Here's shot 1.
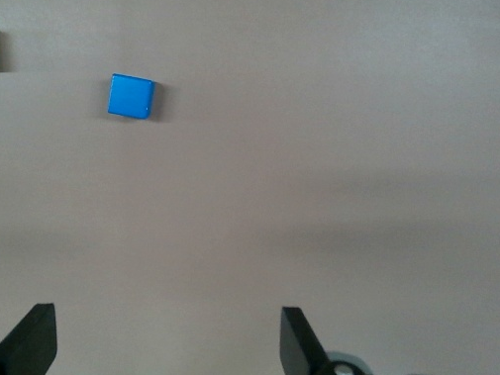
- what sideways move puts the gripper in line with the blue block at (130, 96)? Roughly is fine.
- left 7 centimetres
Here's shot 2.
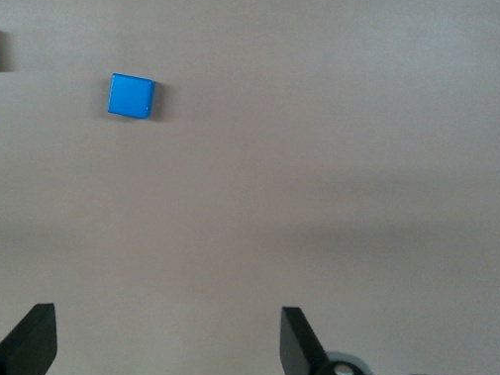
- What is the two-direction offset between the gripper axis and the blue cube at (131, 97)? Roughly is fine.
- left 7 centimetres / up 12 centimetres
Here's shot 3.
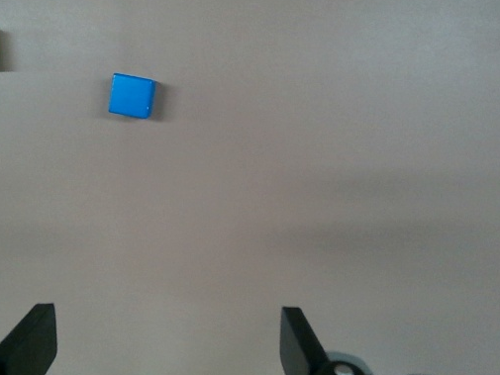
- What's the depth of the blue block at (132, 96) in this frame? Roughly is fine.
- ~47 centimetres
